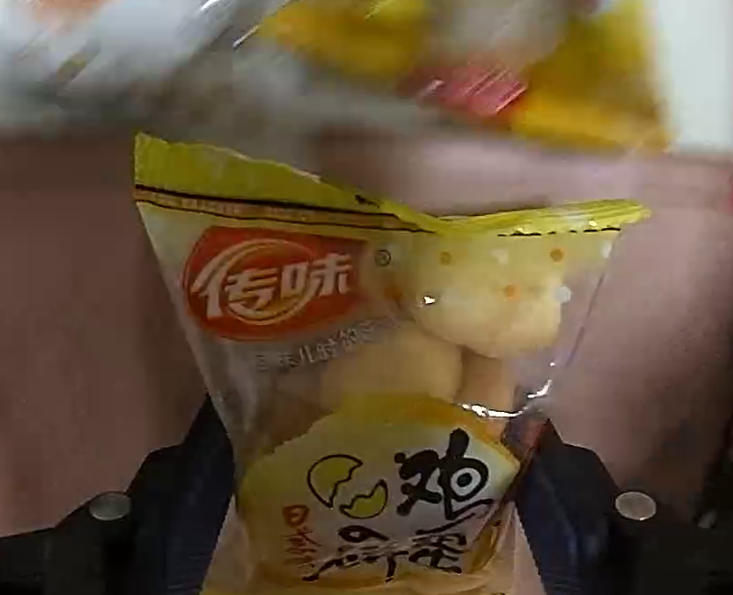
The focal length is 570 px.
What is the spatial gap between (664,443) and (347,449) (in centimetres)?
11.8

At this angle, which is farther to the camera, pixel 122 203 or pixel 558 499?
pixel 122 203

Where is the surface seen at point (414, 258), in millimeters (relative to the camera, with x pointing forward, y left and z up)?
(81, -7, 6)

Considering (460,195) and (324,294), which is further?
(460,195)

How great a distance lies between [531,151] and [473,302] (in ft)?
0.21

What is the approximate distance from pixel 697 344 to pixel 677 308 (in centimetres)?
1.5

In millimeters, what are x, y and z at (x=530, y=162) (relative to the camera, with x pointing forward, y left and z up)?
(130, -40, 32)

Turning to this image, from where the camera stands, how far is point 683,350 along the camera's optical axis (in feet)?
0.48

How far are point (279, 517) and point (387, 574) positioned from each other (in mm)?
24

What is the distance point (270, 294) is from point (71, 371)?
85mm

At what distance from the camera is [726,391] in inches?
5.96

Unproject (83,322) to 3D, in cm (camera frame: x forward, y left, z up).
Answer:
(13.1, 7.2, -0.8)

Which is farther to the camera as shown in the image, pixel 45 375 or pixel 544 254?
pixel 45 375

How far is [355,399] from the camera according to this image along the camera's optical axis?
8.4cm

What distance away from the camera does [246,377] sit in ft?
0.28

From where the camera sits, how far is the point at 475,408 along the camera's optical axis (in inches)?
3.33

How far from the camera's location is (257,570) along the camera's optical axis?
0.328 feet

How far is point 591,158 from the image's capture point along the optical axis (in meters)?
0.13

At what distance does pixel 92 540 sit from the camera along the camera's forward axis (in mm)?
68

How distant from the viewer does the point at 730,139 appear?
0.13 meters
